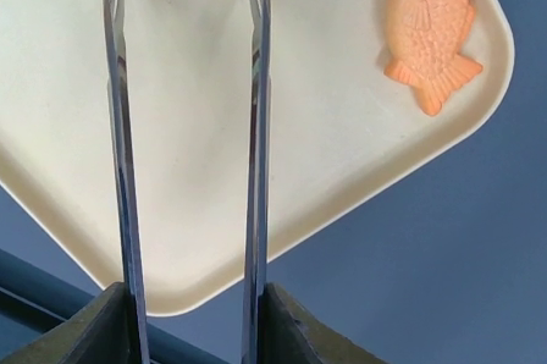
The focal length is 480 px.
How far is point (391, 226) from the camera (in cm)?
24.9
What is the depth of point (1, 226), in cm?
25.6
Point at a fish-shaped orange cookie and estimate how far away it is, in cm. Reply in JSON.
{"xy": [431, 14], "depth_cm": 18.8}
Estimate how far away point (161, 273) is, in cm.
26.3
